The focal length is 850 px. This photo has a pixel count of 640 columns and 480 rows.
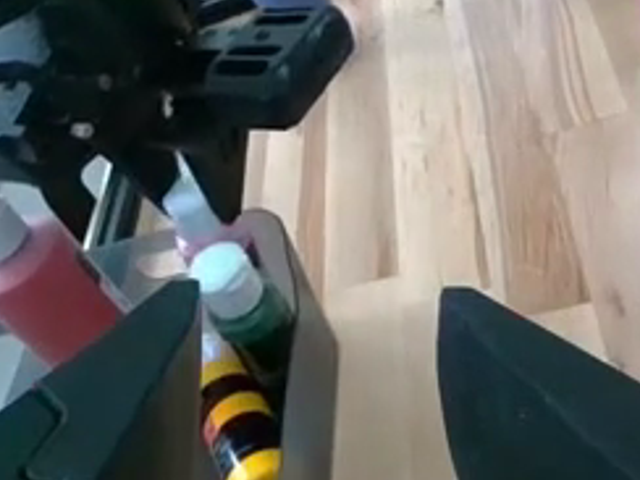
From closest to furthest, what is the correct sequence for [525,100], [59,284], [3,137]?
[3,137], [59,284], [525,100]

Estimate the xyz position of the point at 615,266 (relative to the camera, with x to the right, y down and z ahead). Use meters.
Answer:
(0.137, 0.012, 0.413)

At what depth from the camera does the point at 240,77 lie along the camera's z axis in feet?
0.945

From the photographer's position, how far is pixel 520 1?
57.6 cm

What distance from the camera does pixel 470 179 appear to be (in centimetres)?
48.7

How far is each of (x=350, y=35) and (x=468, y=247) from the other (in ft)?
0.585

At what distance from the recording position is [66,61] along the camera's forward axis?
0.284m

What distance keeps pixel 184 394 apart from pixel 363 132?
0.474 meters

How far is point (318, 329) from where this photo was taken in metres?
0.419

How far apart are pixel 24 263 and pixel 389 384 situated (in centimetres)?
18.2

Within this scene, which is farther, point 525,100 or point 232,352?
point 525,100

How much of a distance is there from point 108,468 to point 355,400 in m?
0.365

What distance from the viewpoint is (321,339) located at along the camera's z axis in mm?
422

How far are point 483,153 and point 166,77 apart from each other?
0.240 meters

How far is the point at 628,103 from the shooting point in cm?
47.6

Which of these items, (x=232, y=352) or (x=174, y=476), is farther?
(x=232, y=352)

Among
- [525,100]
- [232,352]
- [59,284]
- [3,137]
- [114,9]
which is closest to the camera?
[3,137]

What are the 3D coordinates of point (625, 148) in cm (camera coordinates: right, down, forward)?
(15.9, -4.9, 45.7)

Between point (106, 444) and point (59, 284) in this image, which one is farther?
point (59, 284)

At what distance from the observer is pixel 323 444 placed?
407mm

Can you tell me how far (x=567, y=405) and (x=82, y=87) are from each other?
246 mm

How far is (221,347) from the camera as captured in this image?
395 millimetres

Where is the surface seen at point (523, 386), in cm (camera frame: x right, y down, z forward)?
(1.9, 1.4, 8.2)
